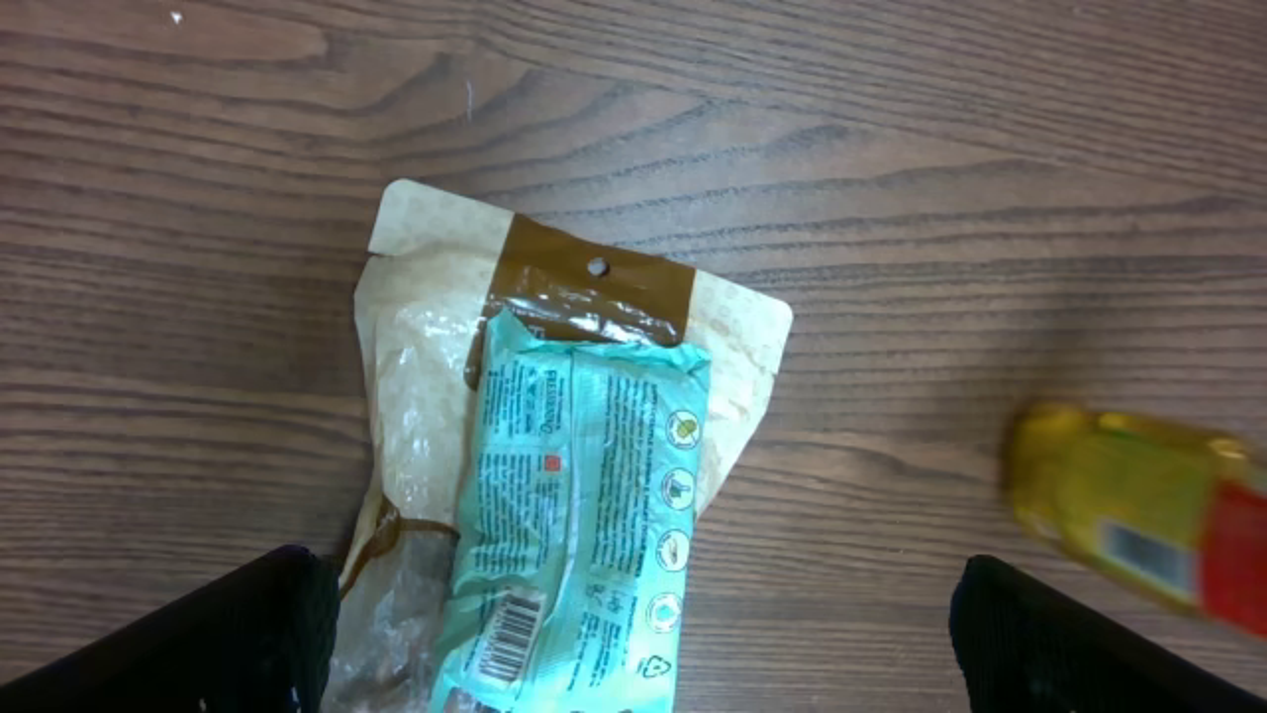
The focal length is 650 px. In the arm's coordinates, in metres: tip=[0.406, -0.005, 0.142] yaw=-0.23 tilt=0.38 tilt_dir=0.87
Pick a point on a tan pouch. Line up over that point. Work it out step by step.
Tan pouch: pixel (594, 298)
Spot straight below the gripper: (571, 425)
Error right in the image ≈ 0.009 m
Error up in the image ≈ 0.039 m
Image right, in the arm's axes = (cos(yaw), sin(yaw)) = (cos(-0.23), sin(-0.23)) = (0.974, -0.228)
Image up, in the arm's axes = (-sin(yaw), cos(yaw)) = (0.228, 0.974)
Move = error right × image right + error up × image up = 0.009 × (0.974, -0.228) + 0.039 × (0.228, 0.974) = (0.018, 0.036) m
Goal = tip + move = (0.406, -0.005) + (0.018, 0.036) = (0.424, 0.031) m
Distance to move = √(0.018² + 0.036²) = 0.040 m
Lined up before the move (within 0.02 m)? 0.040 ≥ 0.02, so no
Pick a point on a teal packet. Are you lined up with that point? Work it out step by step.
Teal packet: pixel (575, 513)
Spot straight below the gripper: (571, 425)
Error right in the image ≈ 0.000 m
Error up in the image ≈ -0.028 m
Image right, in the arm's axes = (cos(yaw), sin(yaw)) = (cos(-0.23), sin(-0.23)) = (0.974, -0.228)
Image up, in the arm's axes = (-sin(yaw), cos(yaw)) = (0.228, 0.974)
Move = error right × image right + error up × image up = 0.000 × (0.974, -0.228) + (-0.028) × (0.228, 0.974) = (-0.006, -0.027) m
Goal = tip + move = (0.406, -0.005) + (-0.006, -0.027) = (0.400, -0.032) m
Distance to move = √((-0.006)² + (-0.027)²) = 0.028 m
Lined up (within 0.02 m)? 0.028 ≥ 0.02, so no
